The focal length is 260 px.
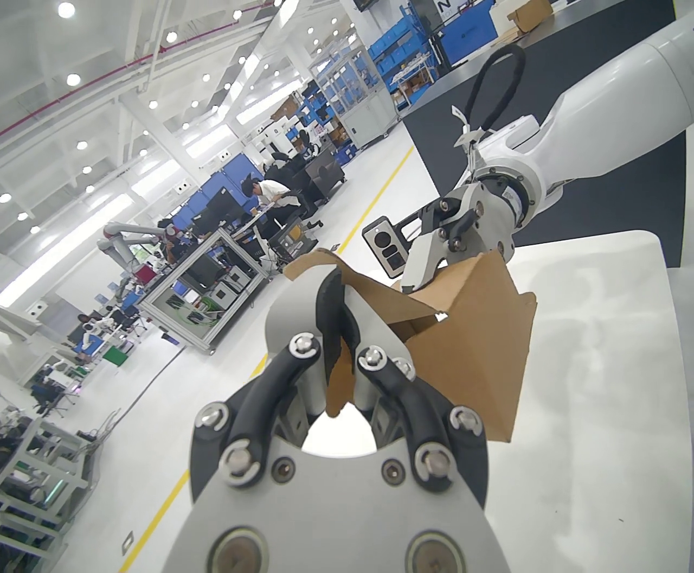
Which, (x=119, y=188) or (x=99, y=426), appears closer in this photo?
(x=99, y=426)

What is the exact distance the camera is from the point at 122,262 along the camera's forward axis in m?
2.83

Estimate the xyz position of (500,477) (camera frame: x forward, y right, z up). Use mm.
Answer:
(280, 185, -215)

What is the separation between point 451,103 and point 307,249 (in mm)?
2457

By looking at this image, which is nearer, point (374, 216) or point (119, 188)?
point (374, 216)

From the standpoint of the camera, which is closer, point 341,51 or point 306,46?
point 341,51

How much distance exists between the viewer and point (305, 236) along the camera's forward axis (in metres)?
3.22

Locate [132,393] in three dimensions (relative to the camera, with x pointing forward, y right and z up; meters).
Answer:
(3.615, -3.003, -1.524)

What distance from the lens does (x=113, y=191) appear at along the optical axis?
653.9 centimetres

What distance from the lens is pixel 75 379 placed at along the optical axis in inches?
257.05

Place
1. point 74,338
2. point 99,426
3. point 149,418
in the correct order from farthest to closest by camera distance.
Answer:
point 74,338 → point 99,426 → point 149,418

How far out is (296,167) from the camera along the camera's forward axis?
13.268 ft

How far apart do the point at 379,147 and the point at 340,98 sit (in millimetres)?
1489

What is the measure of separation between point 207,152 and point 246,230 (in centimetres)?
573.0

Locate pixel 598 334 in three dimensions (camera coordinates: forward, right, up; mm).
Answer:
(311, 335, -58)

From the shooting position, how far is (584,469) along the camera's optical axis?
0.24 metres

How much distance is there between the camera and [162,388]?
9.828ft

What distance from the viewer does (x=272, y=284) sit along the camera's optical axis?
3.12m

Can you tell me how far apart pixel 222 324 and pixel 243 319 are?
0.23m

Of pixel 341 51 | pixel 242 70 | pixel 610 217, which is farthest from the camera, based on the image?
pixel 242 70

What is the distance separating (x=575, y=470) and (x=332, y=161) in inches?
185.56

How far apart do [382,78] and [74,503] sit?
25.368 ft

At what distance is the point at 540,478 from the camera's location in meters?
0.26
